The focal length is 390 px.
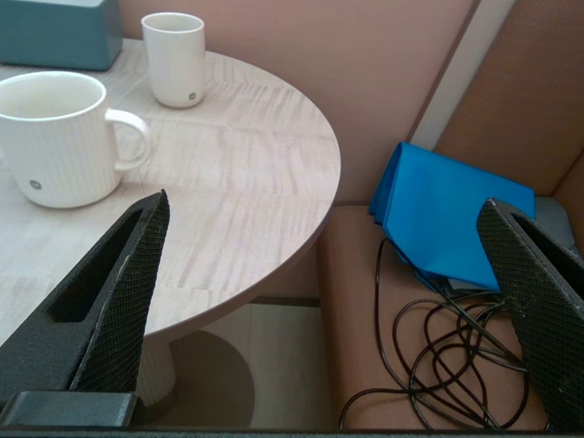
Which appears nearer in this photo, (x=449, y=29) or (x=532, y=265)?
(x=532, y=265)

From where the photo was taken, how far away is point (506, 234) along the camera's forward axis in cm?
10.2

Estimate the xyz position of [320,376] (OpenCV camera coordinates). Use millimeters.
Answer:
(72, 401, 990)

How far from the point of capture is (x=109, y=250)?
93 millimetres

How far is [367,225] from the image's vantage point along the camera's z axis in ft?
2.623

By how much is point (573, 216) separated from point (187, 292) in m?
0.745

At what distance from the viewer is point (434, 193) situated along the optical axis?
2.309 feet

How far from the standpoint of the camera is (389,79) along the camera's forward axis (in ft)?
2.423

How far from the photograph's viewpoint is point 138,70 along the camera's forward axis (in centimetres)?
58.1

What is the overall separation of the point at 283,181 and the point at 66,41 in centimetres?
37.0

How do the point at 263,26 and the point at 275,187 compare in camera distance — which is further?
the point at 263,26

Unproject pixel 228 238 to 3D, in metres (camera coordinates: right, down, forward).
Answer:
(-0.057, 0.018, 0.356)

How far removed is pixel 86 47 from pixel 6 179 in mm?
246

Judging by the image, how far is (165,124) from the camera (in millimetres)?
490

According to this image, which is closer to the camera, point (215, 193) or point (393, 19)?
point (215, 193)

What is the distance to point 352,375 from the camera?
0.582 metres

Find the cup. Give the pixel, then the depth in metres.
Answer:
(53, 137), 0.308 metres

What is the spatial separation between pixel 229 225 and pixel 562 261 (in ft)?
1.002
